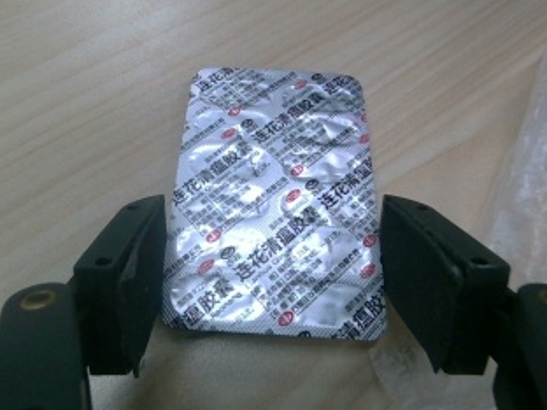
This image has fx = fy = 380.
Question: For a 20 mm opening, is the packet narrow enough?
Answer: no

